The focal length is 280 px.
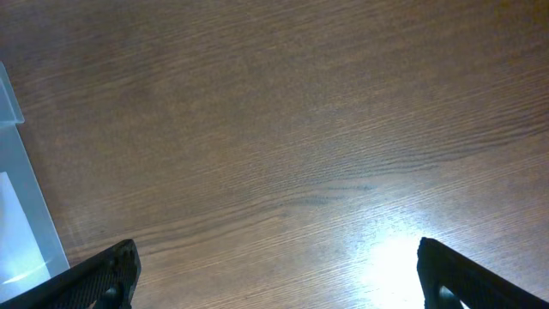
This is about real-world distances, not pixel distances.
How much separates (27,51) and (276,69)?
24.2 centimetres

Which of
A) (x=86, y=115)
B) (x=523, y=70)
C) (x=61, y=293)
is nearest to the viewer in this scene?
(x=61, y=293)

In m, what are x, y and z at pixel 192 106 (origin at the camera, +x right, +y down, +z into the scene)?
(-0.080, -0.047, 0.280)

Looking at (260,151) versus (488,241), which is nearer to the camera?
(260,151)

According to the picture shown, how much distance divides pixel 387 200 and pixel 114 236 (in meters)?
0.288

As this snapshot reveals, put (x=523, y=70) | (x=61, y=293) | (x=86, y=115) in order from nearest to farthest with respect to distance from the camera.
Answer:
(x=61, y=293), (x=86, y=115), (x=523, y=70)

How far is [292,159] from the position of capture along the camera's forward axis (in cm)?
28.9

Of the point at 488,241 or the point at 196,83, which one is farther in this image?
the point at 488,241

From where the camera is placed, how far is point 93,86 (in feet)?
0.894

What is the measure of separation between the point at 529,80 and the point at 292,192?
0.284m

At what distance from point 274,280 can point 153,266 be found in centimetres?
12.8

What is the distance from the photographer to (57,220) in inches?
11.00

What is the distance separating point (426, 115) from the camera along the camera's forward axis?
0.295m

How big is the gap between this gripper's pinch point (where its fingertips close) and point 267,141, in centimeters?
19.8

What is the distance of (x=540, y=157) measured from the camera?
30.6 centimetres

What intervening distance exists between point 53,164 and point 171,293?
0.585 ft

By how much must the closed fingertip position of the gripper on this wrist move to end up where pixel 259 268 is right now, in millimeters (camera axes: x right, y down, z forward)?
(-13, 87, 201)

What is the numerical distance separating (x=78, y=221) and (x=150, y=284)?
9.8cm

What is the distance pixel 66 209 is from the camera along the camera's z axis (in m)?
0.279

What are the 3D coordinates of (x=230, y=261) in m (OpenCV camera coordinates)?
(-0.044, 0.114, 0.293)

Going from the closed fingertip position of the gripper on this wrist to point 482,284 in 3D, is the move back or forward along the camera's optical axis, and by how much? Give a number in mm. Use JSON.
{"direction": "back", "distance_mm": 29}

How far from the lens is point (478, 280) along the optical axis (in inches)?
2.65

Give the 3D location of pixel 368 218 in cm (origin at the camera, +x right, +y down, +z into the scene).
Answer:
(10.4, 7.0, 29.9)

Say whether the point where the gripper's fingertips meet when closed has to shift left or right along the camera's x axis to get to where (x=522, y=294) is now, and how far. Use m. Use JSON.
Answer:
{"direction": "right", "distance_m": 0.055}

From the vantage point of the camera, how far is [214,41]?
277 millimetres

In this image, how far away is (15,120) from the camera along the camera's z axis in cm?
26.7
